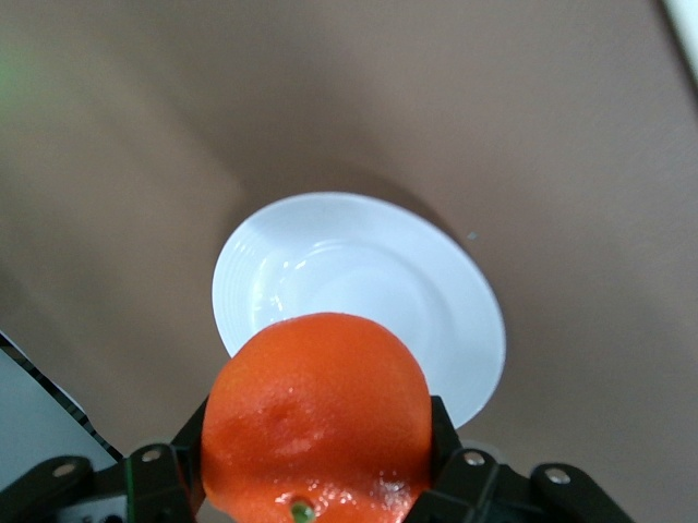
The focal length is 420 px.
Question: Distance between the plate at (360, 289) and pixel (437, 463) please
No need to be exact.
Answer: About 0.20 meters, straight-line.

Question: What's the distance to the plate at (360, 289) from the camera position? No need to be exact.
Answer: Approximately 0.31 meters.

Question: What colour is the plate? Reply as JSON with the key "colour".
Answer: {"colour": "white"}

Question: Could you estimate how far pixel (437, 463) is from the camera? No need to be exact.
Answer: Estimated at 0.12 meters.

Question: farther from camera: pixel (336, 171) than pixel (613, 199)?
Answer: Yes

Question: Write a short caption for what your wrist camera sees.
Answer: Gripper holding a fruit above a plate

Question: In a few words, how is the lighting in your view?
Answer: Dim and uneven, with soft shadows

